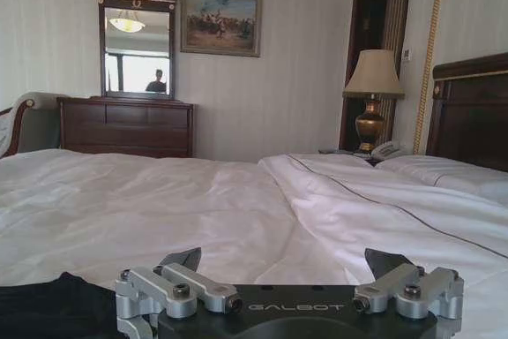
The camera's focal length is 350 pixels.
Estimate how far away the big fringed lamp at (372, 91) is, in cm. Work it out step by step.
Real span: about 55.5 cm
Edge pixels: (362, 50), (382, 127)
Span in pixels = sqrt((382 - 362)^2 + (127 - 50)^2) = 80 px
Distance = focal length * real span / span in pixels = 350 * 55.5 / 80 = 242.8 cm
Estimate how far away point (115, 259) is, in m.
0.61
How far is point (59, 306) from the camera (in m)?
0.47
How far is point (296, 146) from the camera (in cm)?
375.3
